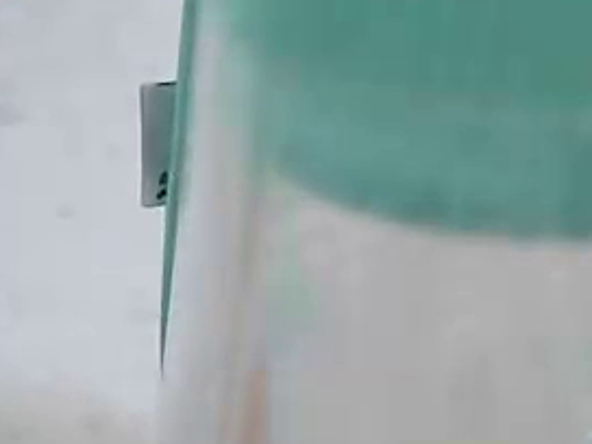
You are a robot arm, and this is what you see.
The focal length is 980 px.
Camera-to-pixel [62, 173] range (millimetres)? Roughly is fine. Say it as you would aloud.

Three hundred seventy-six millimetres

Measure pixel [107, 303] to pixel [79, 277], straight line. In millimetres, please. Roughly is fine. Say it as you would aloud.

Seventeen millimetres

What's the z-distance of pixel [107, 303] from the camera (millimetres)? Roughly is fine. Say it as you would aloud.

Three hundred twenty-five millimetres

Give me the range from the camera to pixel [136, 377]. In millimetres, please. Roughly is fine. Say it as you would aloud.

Three hundred one millimetres

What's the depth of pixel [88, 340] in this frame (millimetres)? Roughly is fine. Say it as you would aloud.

Three hundred eleven millimetres

